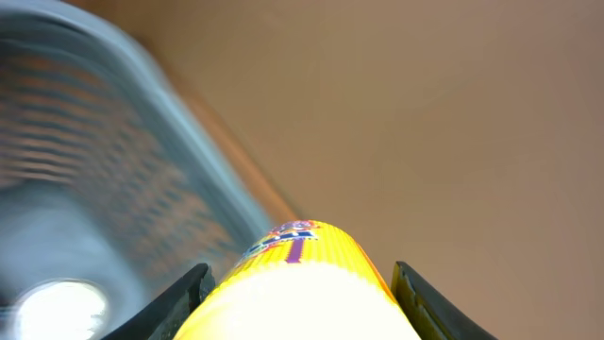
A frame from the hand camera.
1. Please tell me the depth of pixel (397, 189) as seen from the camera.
About 21.4 inches
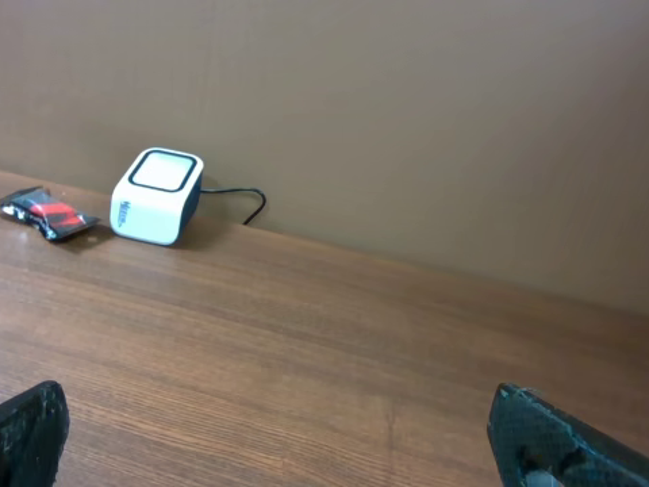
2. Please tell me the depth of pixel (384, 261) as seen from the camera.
About 25.0 inches
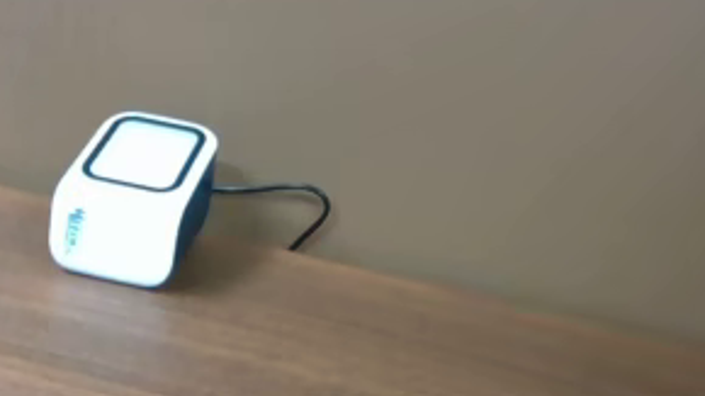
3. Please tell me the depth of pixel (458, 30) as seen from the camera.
About 23.4 inches
